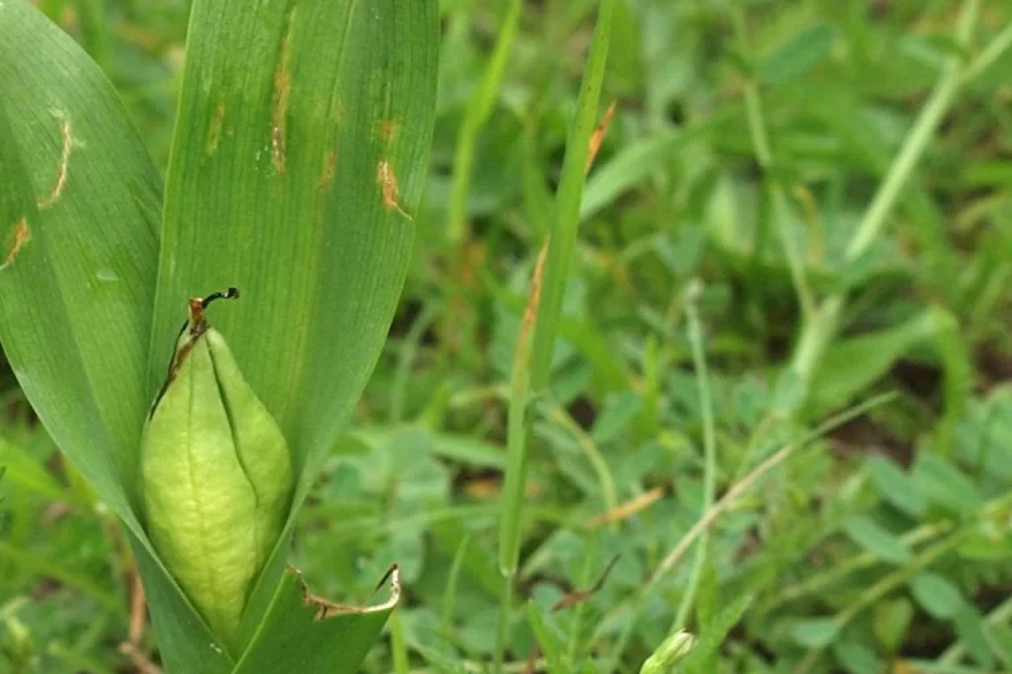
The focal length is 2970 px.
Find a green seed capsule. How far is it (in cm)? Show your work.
Location: (213, 476)
Edge pixels: (199, 299), (226, 641)
Span in pixels = √((226 - 199)² + (641 - 299)²) = 343 px
Actual span ≈ 4.2 cm
Distance = focal length · actual span / span in pixels = 2970 · 4.2 / 343 = 36.4 cm
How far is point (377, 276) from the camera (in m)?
0.367
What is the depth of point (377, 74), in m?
0.367
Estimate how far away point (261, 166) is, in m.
0.363
